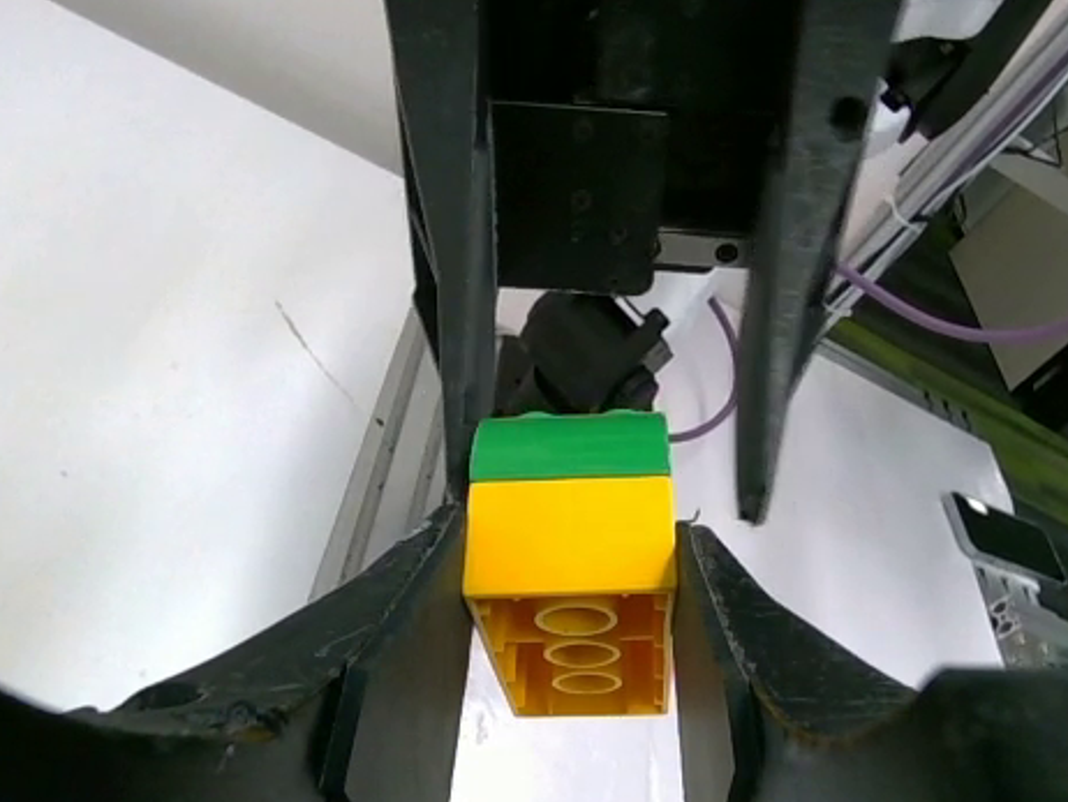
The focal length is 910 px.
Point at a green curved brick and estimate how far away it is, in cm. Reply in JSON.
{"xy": [611, 444], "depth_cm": 14.5}
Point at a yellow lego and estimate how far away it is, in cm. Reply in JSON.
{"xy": [569, 555], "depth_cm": 13.5}
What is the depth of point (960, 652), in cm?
75.9
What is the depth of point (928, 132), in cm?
52.7
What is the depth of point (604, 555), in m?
0.135
